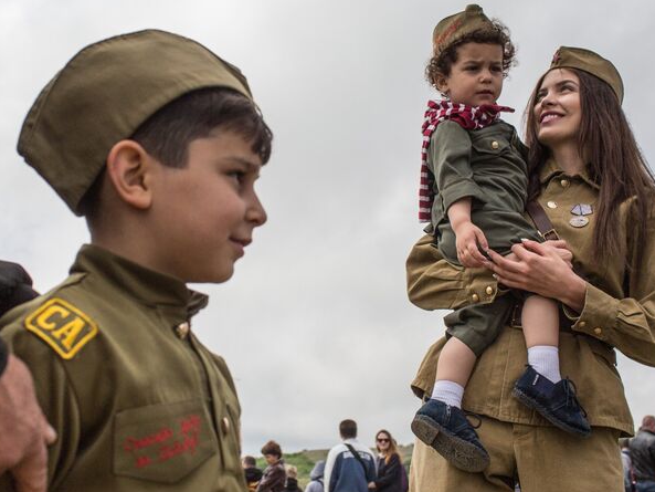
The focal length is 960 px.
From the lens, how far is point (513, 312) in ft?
10.4

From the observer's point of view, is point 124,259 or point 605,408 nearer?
point 124,259

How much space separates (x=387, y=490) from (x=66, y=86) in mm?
12108

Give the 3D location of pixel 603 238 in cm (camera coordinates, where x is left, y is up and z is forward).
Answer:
(-89, 2, 311)

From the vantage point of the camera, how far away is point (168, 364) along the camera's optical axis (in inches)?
67.4

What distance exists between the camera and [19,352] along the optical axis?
1517 millimetres

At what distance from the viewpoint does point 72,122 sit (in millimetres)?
1803

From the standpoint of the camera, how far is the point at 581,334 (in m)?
3.11

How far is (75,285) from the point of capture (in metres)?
1.71

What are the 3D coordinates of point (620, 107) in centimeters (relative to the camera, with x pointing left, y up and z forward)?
(-105, 49, 346)

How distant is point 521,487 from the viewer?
9.77ft

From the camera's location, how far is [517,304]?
10.4 ft

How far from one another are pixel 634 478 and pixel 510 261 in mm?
12562

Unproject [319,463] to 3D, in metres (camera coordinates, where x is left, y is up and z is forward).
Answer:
(0.13, -3.56, 15.66)

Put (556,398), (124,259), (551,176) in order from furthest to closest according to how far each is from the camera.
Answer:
(551,176) → (556,398) → (124,259)

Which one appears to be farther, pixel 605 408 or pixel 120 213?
pixel 605 408

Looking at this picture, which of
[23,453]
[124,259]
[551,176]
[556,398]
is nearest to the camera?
[23,453]

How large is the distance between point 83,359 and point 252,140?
1.85 feet

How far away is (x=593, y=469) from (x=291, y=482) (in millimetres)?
12325

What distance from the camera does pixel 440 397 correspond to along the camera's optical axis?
9.98ft

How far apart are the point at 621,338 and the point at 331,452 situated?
10449mm

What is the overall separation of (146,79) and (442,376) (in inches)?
64.2

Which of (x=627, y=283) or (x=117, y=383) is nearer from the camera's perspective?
(x=117, y=383)
